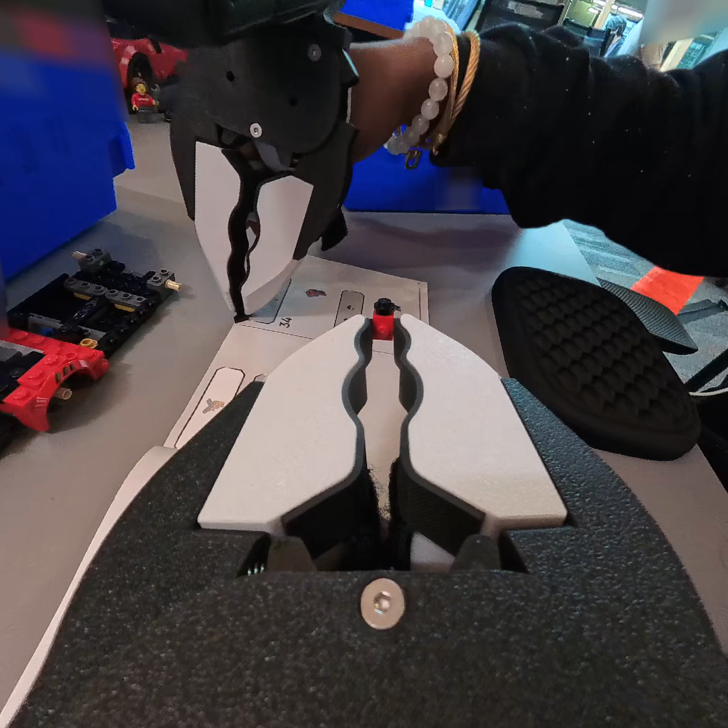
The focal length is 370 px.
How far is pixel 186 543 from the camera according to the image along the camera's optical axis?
0.064m

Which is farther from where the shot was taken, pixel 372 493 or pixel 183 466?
pixel 372 493

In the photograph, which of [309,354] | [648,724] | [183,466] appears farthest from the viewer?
[309,354]

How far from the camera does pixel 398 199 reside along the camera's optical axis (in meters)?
0.382

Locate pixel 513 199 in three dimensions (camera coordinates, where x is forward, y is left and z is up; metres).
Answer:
(0.281, -0.119, 0.130)

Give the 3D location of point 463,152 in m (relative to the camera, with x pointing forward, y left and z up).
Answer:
(0.240, -0.068, 0.143)

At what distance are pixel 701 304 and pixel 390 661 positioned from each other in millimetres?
2564

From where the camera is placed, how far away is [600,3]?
14.831 ft

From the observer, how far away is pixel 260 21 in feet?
0.365

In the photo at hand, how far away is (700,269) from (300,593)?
1.324ft

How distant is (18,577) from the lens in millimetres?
137

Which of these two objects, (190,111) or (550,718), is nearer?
(550,718)

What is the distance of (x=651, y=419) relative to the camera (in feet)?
0.718

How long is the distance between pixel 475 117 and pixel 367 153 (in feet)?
0.252

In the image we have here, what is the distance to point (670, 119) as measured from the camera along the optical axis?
0.240 meters

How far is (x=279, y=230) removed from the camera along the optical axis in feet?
0.650

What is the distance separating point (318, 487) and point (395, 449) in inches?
5.04

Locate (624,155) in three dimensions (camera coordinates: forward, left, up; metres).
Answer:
(0.250, -0.187, 0.150)

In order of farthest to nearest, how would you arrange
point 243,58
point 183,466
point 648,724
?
point 243,58 → point 183,466 → point 648,724

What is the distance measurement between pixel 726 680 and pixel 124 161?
36.6 cm

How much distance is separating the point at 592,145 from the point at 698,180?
0.091m

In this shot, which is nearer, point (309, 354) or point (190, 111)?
point (309, 354)

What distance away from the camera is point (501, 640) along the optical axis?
0.155 ft
